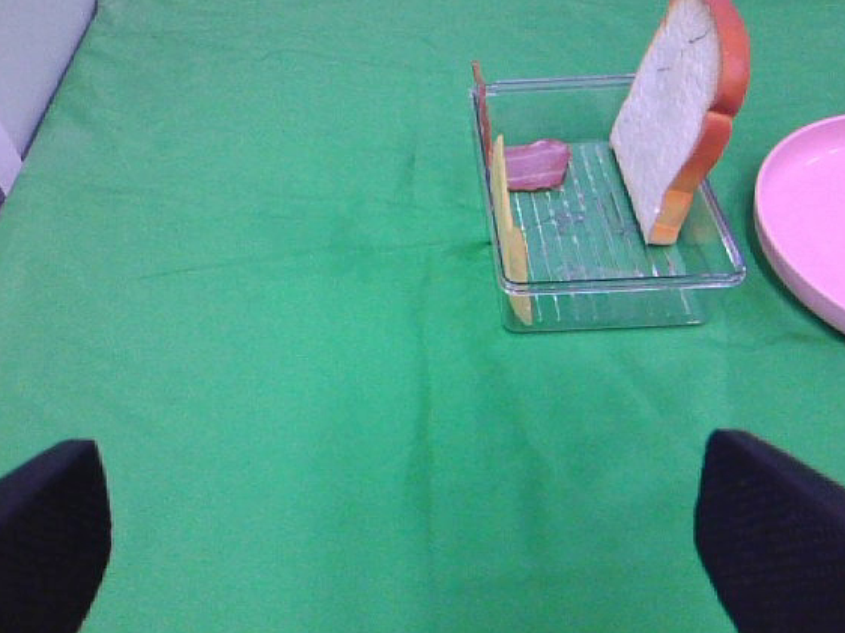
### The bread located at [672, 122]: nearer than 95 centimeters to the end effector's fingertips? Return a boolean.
True

